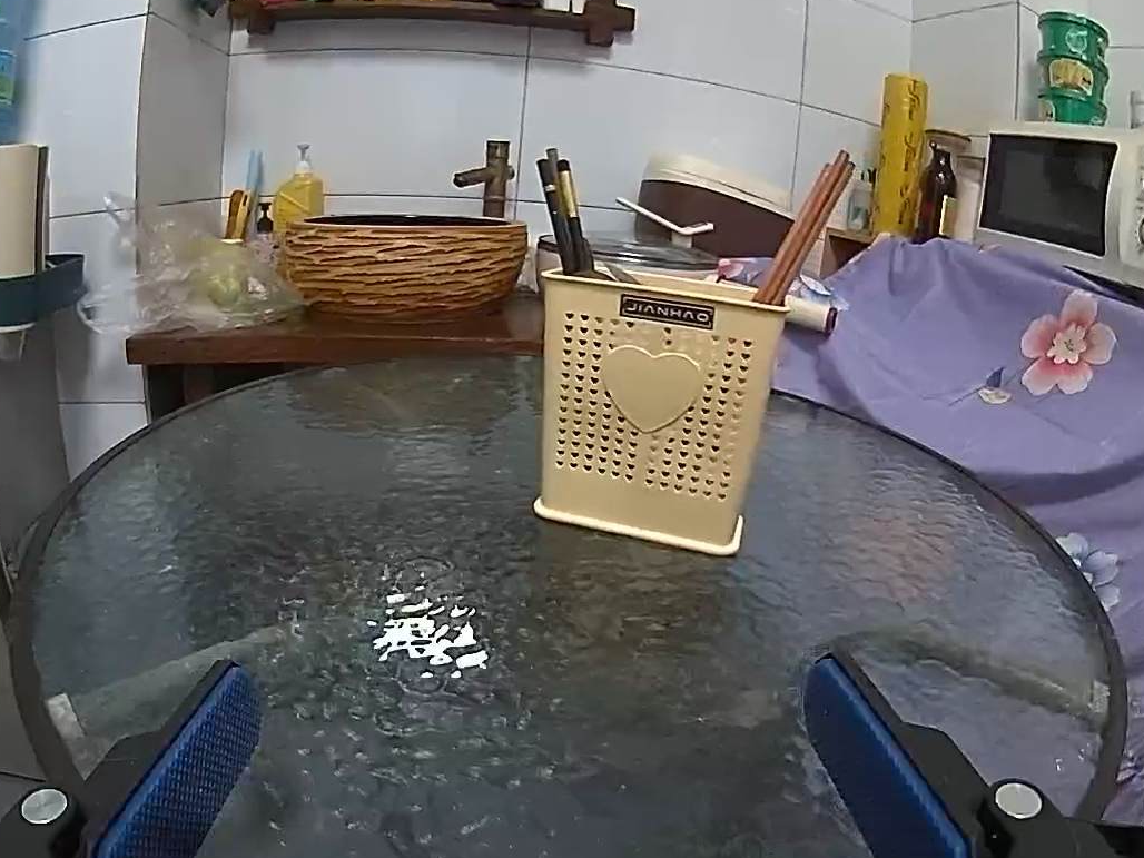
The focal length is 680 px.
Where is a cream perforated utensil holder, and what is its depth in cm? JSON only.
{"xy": [656, 376], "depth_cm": 38.2}
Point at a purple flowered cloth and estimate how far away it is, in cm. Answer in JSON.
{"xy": [1002, 356], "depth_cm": 83.0}
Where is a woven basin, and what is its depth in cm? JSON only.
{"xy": [377, 266], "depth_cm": 88.7}
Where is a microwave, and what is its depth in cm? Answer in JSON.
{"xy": [1094, 200], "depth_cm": 72.5}
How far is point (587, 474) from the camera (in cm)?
42.3
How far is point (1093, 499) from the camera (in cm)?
60.3
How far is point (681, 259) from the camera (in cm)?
91.9
